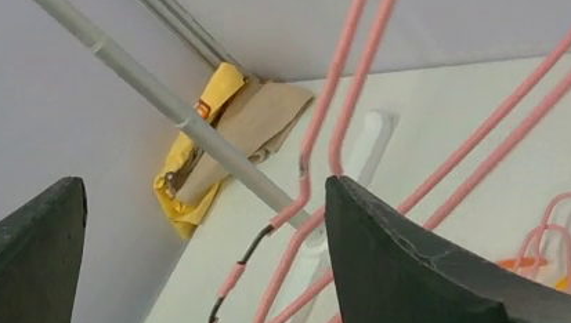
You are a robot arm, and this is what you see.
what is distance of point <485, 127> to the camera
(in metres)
0.629 metres

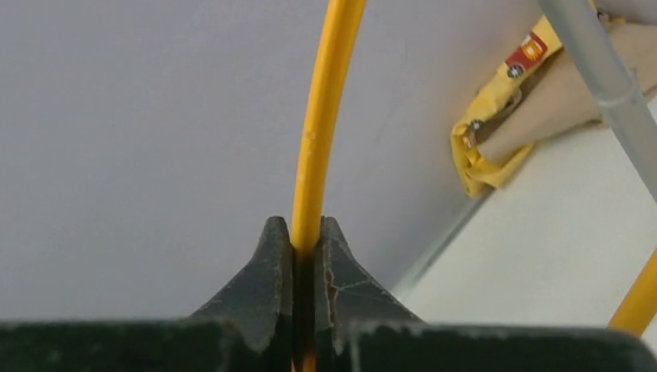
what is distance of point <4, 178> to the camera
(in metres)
0.503 metres

